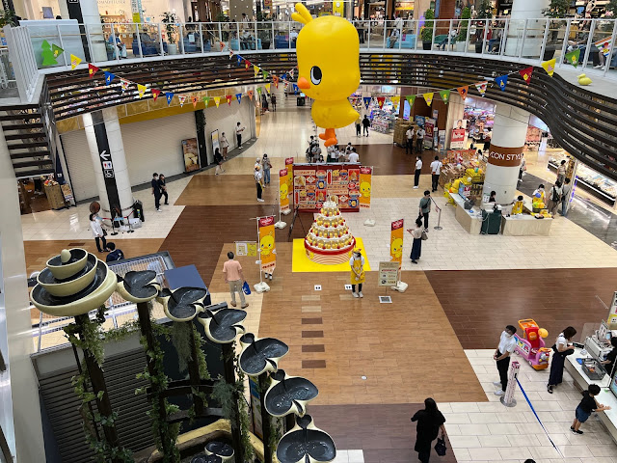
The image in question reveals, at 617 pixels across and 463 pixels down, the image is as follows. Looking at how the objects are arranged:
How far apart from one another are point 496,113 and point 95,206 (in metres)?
11.8

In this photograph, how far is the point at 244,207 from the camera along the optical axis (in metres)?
15.6

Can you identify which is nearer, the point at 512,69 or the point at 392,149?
the point at 512,69

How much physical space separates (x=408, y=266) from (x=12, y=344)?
30.7 feet

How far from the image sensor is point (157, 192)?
49.6 feet

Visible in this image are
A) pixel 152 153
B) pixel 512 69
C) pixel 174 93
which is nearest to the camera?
pixel 512 69

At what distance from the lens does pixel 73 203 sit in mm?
16062

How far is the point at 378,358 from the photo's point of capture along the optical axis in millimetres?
8656

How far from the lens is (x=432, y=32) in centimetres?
1548

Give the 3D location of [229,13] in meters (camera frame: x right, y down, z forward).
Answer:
(-5.79, -16.08, 34.41)

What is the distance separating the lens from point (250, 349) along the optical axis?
3.71 metres

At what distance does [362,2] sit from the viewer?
122 ft

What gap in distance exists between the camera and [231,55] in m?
15.5

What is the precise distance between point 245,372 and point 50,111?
7.43 m

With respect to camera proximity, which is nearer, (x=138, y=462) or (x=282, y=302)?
(x=138, y=462)

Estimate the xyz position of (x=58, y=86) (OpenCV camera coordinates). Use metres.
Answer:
(-5.60, -3.25, 10.45)

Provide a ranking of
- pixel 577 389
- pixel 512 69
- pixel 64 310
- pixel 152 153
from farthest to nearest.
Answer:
pixel 152 153, pixel 512 69, pixel 577 389, pixel 64 310

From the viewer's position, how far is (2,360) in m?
2.90

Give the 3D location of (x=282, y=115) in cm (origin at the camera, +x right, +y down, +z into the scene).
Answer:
(-169, -768, 3088)

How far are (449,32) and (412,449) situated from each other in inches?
509

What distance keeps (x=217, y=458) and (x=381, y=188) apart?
14.0m

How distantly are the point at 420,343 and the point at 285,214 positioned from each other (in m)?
7.21

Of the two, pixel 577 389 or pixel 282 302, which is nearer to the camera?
pixel 577 389
